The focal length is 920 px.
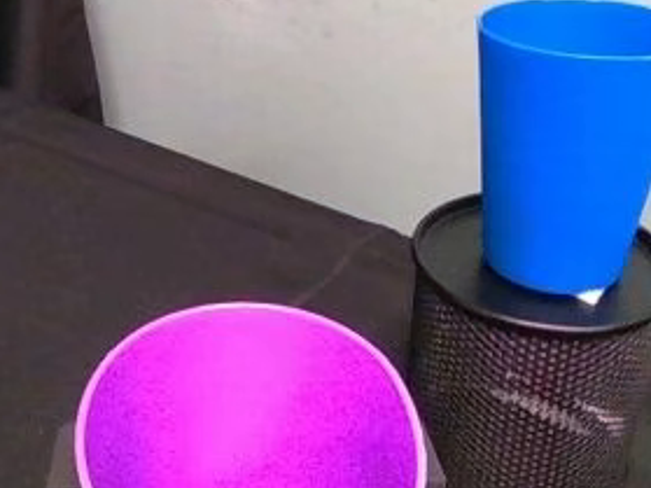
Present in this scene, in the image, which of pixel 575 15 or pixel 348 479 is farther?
pixel 575 15

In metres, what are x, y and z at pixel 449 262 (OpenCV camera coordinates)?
(0.040, 0.006, 0.323)

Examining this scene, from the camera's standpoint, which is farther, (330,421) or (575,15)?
(575,15)

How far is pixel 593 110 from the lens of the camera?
0.884ft

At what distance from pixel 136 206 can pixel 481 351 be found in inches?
11.36

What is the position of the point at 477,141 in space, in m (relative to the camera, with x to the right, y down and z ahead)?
(0.124, -0.087, 0.795)

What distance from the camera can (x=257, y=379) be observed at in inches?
6.46

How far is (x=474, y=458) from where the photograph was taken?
330 millimetres

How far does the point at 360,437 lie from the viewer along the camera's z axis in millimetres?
162

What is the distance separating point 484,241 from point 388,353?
12.6cm

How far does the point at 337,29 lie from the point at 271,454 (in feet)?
2.296

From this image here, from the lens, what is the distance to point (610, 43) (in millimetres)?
313

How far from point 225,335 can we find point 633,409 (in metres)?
0.210

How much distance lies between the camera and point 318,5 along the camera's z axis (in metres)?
0.831

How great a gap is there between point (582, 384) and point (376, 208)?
59.4cm

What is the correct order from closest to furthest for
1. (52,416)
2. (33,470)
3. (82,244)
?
(33,470)
(52,416)
(82,244)

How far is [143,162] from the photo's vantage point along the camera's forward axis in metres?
0.588

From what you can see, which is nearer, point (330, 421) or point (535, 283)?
point (330, 421)

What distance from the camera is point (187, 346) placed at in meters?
0.158

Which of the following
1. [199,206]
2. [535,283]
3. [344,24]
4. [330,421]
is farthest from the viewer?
[344,24]

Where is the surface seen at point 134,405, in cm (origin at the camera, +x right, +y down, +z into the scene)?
(-3.3, 2.7, 15.7)

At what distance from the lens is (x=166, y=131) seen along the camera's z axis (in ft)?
3.388

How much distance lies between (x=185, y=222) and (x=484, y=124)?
265mm
